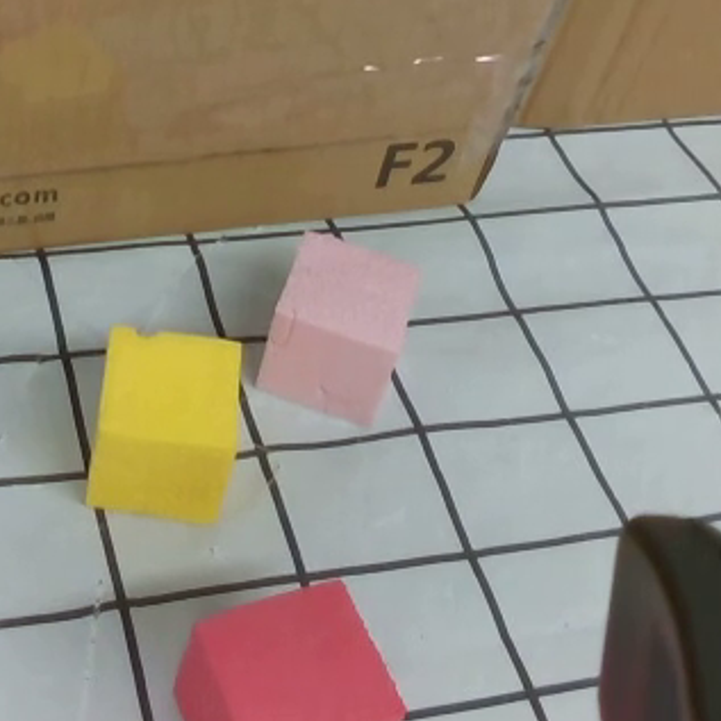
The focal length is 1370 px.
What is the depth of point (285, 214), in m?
0.465
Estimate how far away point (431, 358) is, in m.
0.438
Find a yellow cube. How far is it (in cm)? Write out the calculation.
Pixel: (169, 431)
Endpoints: (155, 514), (182, 334)
Apparent size = sqrt((182 - 155)^2 + (514 - 334)^2) = 182 px
Real size ≈ 5.0 cm
Distance from the camera = focal length * real size / apparent size = 1370 * 5.0 / 182 = 37.6 cm
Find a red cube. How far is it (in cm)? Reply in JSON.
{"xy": [289, 703], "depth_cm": 31.0}
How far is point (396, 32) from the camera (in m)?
0.406
